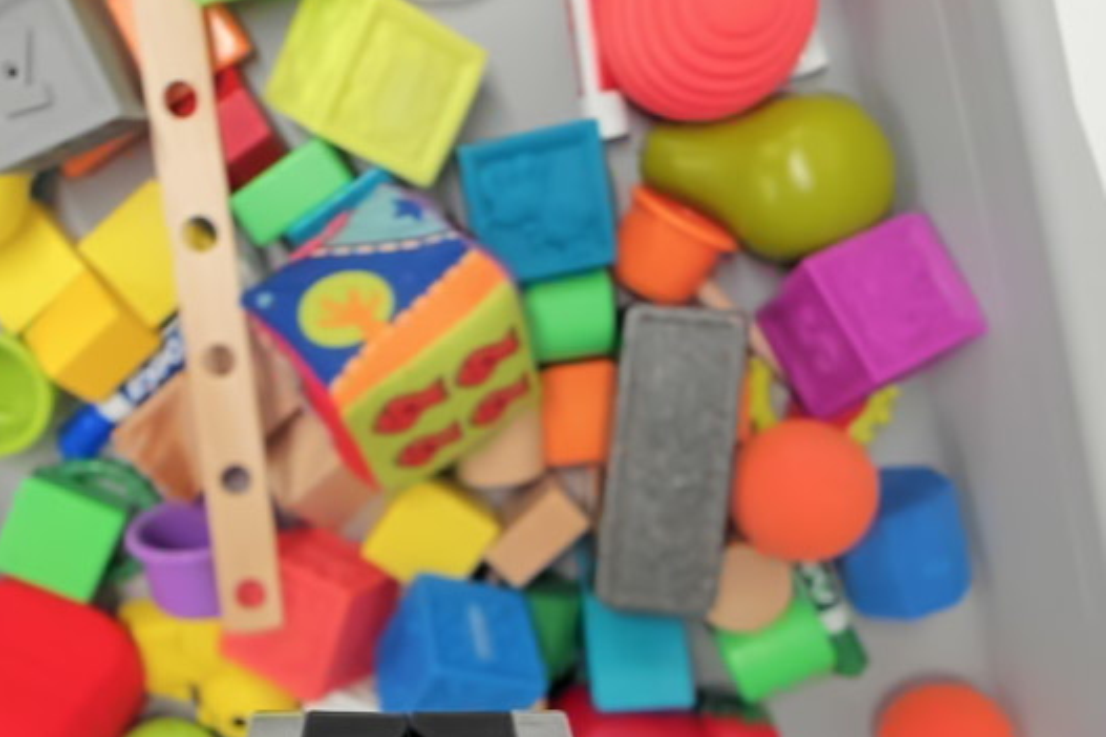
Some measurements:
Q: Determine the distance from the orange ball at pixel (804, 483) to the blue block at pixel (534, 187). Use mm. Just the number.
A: 162
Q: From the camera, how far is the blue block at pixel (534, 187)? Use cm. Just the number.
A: 41.5
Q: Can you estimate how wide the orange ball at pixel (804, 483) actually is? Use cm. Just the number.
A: 5.8
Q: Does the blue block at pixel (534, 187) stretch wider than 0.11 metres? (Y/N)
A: N
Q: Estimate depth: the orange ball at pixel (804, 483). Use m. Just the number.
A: 0.433
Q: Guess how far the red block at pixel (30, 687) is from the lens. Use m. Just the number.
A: 0.457
